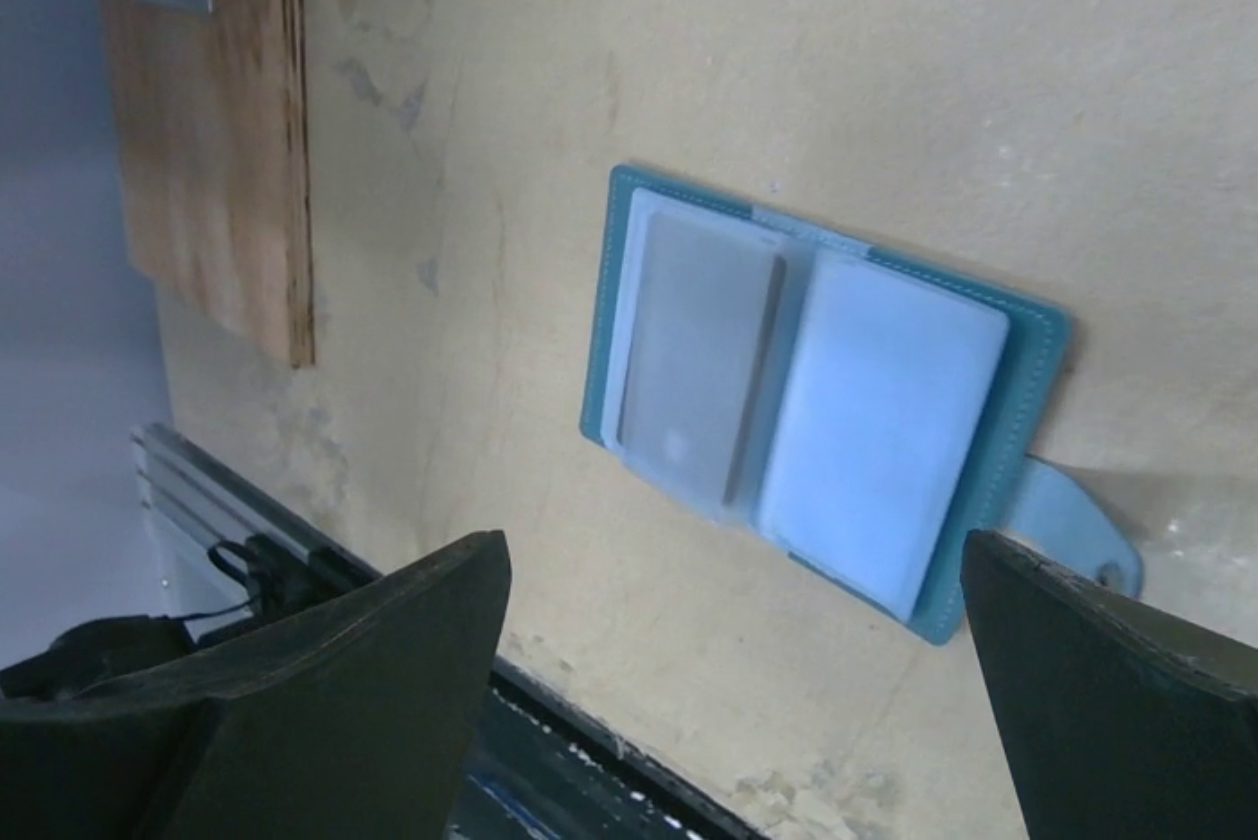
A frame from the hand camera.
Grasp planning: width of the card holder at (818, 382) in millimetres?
98mm

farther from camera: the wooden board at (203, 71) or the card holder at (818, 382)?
The wooden board

